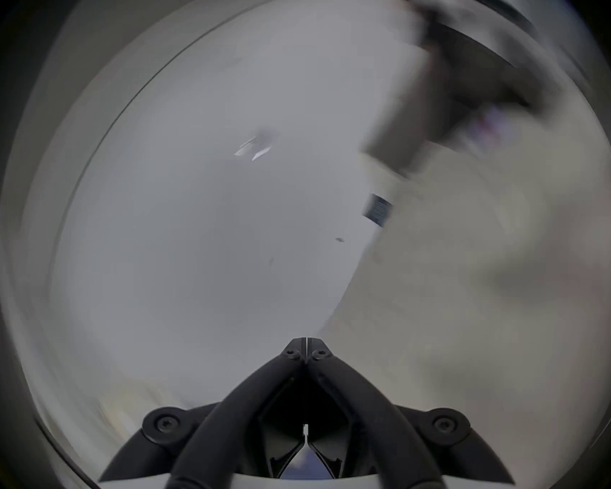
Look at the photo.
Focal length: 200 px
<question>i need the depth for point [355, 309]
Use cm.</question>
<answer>84.8 cm.</answer>
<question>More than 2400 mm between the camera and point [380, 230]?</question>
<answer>No.</answer>
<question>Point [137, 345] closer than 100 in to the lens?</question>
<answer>Yes.</answer>
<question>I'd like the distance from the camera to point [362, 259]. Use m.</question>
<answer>1.205 m.</answer>
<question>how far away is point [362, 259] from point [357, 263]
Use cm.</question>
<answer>4.1 cm.</answer>
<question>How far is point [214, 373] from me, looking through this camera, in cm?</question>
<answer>110.4 cm.</answer>
